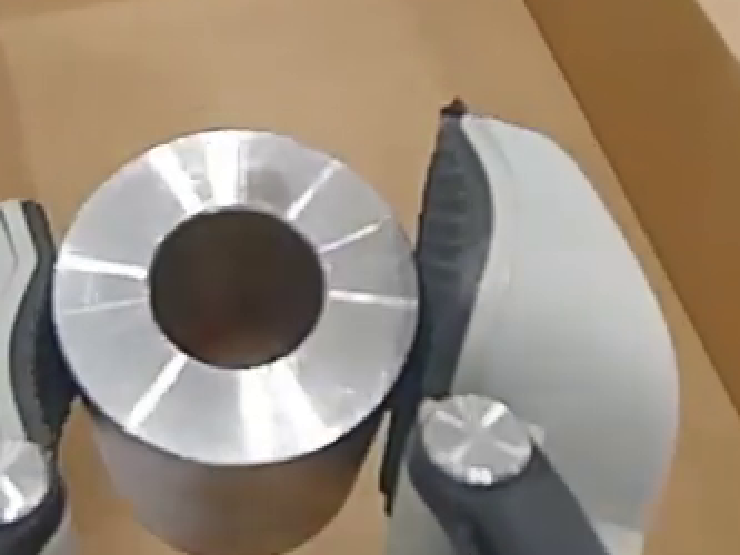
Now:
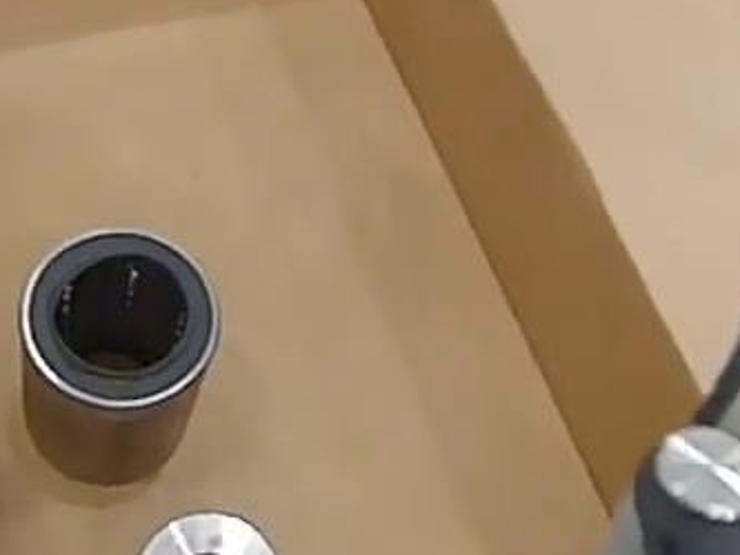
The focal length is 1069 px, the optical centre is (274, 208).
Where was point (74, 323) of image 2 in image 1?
[174, 285]
